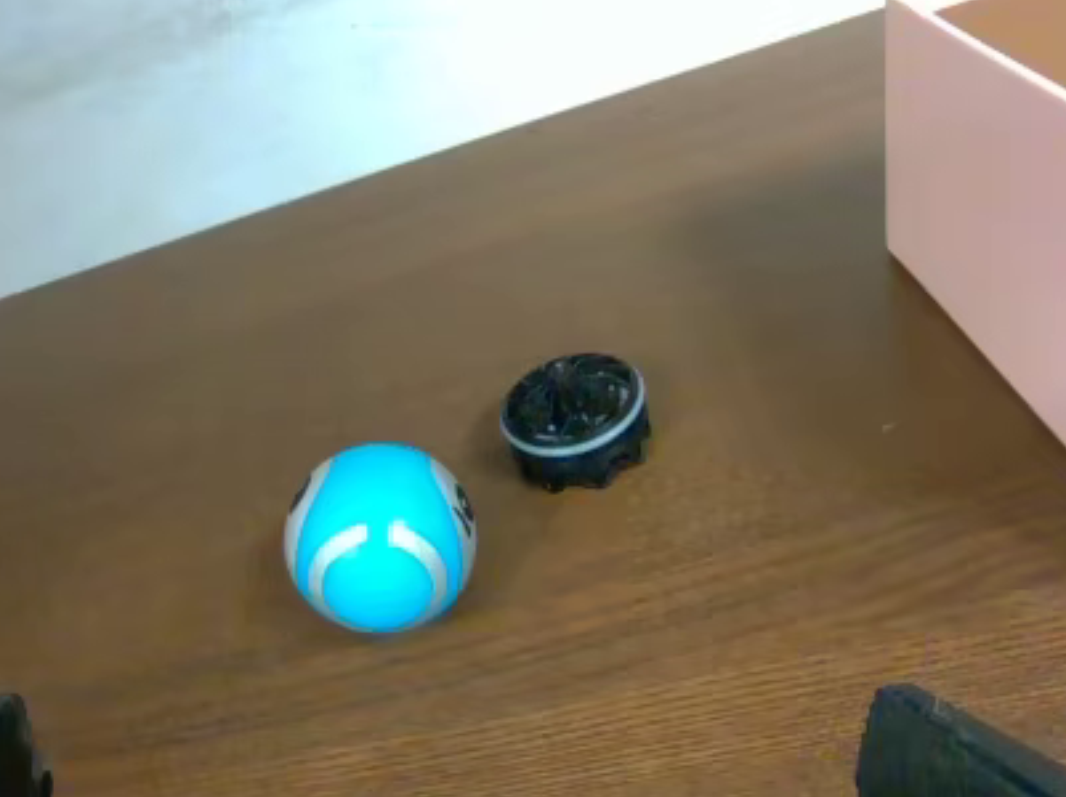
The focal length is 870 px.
A bar sliding in from the right side of the image would reach which one last, the small black disc near (575, 418) or the blue ball near (381, 537)?
the blue ball
Once the image is turned upside down by a half-turn rotation, is the small black disc near (575, 418) on the left or right of the blue ball near (381, 537)?
left
